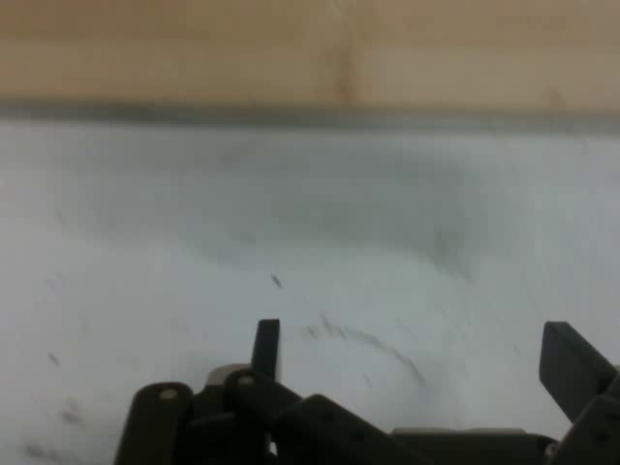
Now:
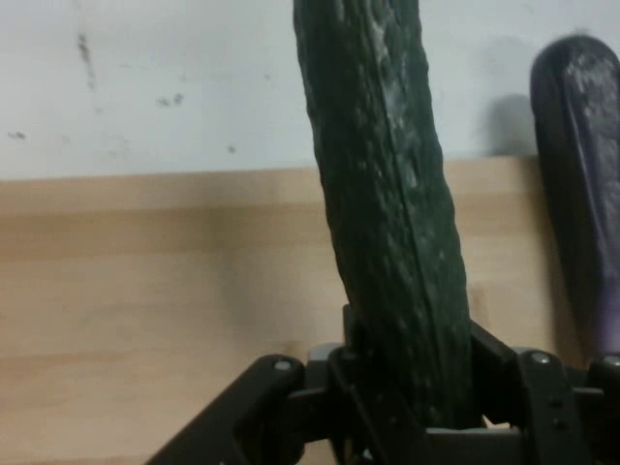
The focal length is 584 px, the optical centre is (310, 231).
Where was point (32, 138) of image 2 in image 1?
out of view
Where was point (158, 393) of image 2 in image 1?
out of view
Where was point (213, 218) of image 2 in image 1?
out of view
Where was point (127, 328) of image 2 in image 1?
out of view
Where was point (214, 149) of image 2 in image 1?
out of view
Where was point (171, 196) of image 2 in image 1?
out of view
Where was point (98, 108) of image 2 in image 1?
out of view
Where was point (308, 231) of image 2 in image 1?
out of view
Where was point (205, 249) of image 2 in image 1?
out of view
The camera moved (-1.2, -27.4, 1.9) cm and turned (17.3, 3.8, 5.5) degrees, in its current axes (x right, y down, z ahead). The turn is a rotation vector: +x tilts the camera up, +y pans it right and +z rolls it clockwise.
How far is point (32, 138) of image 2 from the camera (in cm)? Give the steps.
Same point in image 1: out of view, so can't triangulate
Depth by eye ~ 32.0 cm
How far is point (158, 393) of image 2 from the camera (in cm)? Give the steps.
Same point in image 1: out of view, so can't triangulate
Depth by eye ~ 26.5 cm
